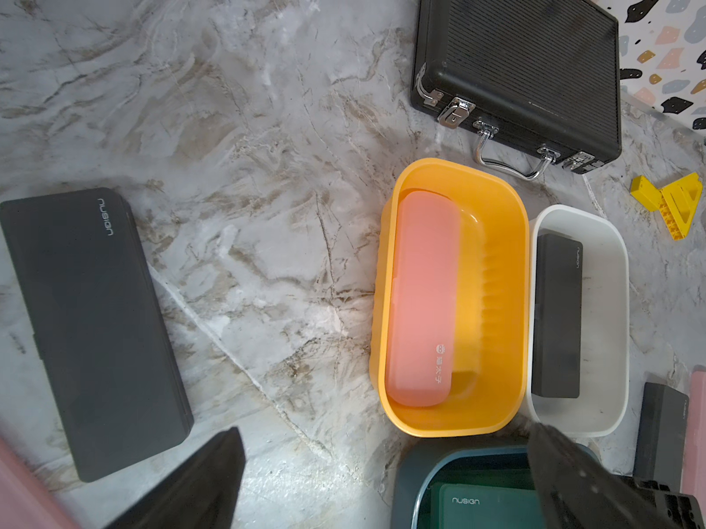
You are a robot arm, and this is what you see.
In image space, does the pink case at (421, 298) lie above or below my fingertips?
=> Above.
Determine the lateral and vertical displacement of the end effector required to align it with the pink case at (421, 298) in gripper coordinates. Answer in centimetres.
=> 3.7 centimetres right; 7.6 centimetres down.
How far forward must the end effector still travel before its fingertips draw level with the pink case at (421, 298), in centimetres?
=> 21.0 centimetres.
